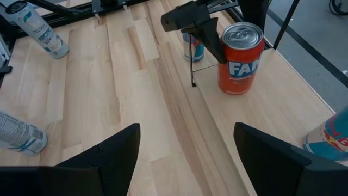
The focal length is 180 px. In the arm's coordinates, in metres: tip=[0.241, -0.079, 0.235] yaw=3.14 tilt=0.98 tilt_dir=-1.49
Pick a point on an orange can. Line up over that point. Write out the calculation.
Orange can: at (239, 59)
Going straight down, the gripper lands at: (196, 188)
Offset right in the image ≈ 0.076 m
Offset up in the image ≈ 0.143 m
Image right, in the arm's axes = (cos(yaw), sin(yaw)) = (cos(3.14), sin(3.14)) = (-1.000, 0.002)
Image up, in the arm's axes = (-sin(yaw), cos(yaw)) = (-0.002, -1.000)
Move = offset right × image right + offset up × image up = 0.076 × (-1.000, 0.002) + 0.143 × (-0.002, -1.000) = (-0.076, -0.143) m
New position = tip + move = (0.241, -0.079) + (-0.076, -0.143) = (0.165, -0.222) m
Distance to move = √((-0.076)² + (-0.143)²) = 0.162 m
Lined up to begin with (within 0.02 m)? 0.162 ≥ 0.02, so no
